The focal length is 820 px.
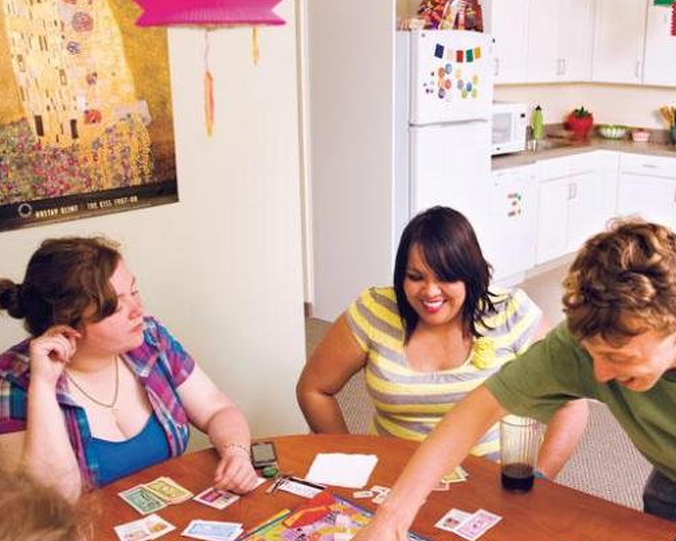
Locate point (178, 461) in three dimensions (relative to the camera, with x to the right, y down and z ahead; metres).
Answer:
(-0.37, 0.44, 1.92)

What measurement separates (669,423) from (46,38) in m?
1.94

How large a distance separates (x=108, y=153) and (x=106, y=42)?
0.33 metres

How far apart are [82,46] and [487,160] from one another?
10.5 feet

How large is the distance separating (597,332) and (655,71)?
5751 mm

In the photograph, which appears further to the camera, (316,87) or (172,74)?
(316,87)

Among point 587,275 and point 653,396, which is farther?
point 653,396

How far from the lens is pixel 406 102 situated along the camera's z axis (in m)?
4.57

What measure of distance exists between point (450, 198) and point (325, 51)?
1.13m

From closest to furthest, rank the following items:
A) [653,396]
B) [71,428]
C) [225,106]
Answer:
[653,396] < [71,428] < [225,106]

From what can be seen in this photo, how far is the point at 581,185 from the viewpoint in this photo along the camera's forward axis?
21.0ft

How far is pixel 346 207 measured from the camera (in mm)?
4953

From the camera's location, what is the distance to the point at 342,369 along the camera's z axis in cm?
219

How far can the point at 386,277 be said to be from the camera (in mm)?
4848

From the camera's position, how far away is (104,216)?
260 centimetres

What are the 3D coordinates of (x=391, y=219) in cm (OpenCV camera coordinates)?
(31, -29, 474)

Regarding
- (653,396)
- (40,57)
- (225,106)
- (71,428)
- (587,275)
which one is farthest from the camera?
(225,106)

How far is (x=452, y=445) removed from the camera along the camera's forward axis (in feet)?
5.07

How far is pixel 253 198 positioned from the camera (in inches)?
118

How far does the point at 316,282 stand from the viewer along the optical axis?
5.26 m

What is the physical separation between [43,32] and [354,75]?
2557 millimetres

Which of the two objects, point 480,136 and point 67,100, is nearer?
point 67,100

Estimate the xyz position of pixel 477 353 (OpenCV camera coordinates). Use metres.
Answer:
(0.36, 0.22, 2.11)
